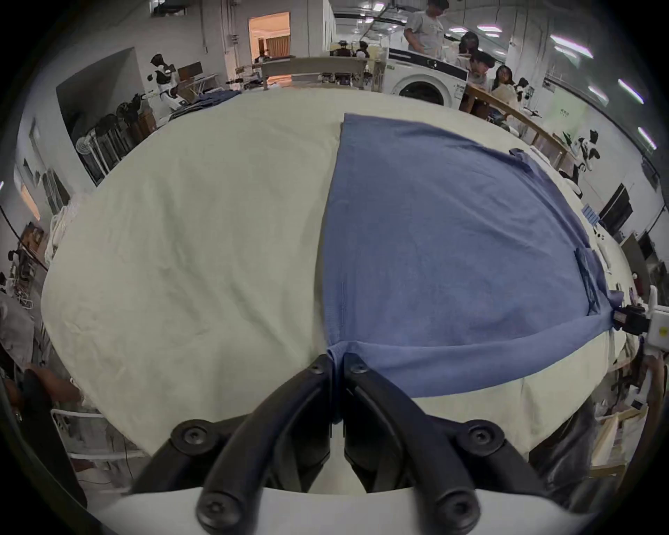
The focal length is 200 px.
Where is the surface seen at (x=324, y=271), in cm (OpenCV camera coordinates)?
(-0.9, 0.3, 18.0)

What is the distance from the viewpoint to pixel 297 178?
215 mm

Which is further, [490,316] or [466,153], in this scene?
[466,153]

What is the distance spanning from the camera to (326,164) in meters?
0.233

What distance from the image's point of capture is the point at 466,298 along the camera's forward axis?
0.582 ft

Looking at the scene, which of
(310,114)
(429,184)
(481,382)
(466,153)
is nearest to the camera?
(481,382)

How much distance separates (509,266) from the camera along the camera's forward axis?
19.4cm

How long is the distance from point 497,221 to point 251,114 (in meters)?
0.570

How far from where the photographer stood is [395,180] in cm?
22.5

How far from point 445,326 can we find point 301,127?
1.260 ft

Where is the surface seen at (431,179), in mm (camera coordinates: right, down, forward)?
(125, -115, 222)

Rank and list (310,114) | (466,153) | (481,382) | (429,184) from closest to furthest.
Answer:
(481,382), (429,184), (466,153), (310,114)

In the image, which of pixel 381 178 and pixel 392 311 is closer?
pixel 392 311

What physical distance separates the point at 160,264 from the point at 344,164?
252 millimetres

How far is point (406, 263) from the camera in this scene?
0.627 feet

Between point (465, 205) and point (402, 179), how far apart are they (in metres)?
0.094

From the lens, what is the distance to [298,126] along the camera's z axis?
30.8 cm

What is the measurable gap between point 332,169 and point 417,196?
0.111 m

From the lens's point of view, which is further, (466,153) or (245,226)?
(466,153)

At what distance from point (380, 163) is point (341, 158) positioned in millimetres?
53

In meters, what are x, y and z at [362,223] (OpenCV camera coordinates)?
(0.029, -0.047, 0.204)

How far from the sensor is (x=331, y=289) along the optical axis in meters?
0.175

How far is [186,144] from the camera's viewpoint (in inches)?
11.76
